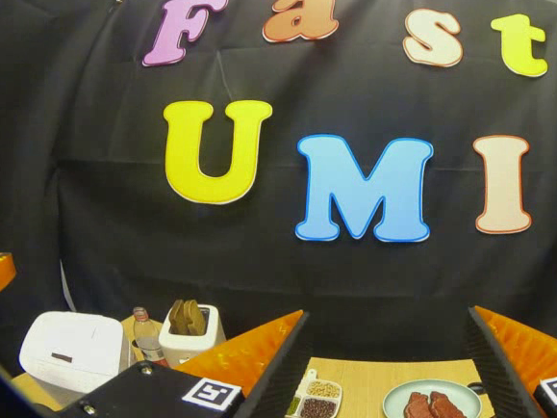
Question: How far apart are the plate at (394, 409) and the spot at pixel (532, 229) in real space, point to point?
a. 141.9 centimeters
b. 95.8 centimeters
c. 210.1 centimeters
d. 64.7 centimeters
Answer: d

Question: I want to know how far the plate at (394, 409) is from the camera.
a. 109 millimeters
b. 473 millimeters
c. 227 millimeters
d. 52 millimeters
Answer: b

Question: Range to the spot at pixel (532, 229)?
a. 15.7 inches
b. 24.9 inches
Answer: b

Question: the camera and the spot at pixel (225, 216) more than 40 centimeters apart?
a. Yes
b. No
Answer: a

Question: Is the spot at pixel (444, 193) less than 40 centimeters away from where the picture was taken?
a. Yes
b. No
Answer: b

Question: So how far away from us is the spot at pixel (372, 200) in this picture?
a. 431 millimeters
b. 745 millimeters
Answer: b

